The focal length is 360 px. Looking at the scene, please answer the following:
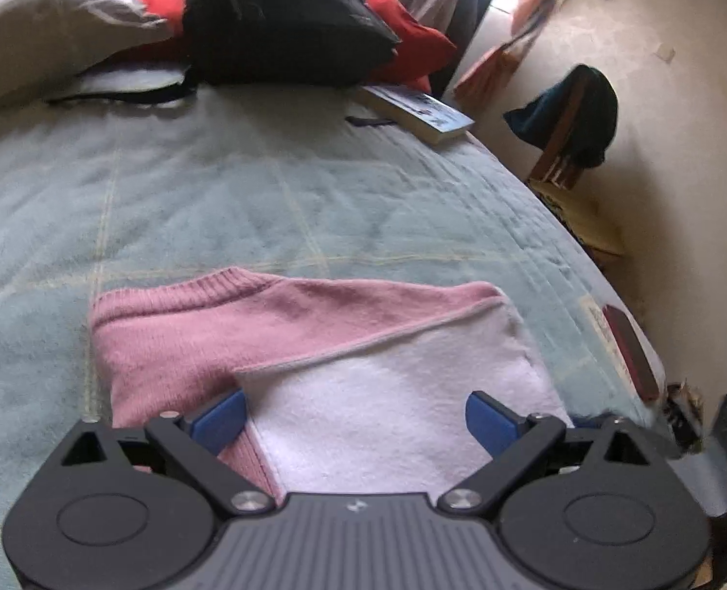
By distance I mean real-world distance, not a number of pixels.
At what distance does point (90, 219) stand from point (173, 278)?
0.307ft

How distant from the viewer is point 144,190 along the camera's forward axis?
9.76 inches

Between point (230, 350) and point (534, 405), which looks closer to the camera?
point (230, 350)

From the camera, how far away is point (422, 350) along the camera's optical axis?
0.199 metres

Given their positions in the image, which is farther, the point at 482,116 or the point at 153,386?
the point at 482,116

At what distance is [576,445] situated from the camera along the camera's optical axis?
0.262ft

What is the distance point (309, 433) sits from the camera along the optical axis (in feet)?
0.454

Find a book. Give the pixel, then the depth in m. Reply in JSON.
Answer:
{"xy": [419, 112], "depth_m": 0.626}

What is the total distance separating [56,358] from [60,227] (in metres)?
0.113

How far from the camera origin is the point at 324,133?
1.424 feet

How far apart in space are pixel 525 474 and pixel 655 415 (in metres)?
0.509

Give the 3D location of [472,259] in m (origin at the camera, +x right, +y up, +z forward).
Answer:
(0.113, 0.038, 0.365)

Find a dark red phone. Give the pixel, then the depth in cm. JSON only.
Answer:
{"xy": [627, 350], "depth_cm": 41.3}

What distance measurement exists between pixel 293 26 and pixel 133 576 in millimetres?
546

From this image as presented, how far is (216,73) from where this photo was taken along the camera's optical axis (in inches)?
16.82

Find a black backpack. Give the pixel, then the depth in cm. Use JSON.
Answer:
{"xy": [282, 30], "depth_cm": 38.8}

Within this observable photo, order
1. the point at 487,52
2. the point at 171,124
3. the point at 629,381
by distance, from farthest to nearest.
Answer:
the point at 487,52 → the point at 629,381 → the point at 171,124

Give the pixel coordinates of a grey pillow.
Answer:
[44,34]

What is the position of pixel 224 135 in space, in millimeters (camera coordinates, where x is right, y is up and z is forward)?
(-149, 173, 346)

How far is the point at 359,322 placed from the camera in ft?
0.657

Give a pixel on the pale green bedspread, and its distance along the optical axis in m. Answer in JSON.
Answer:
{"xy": [214, 199], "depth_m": 0.271}

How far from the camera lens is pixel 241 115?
39.3 cm
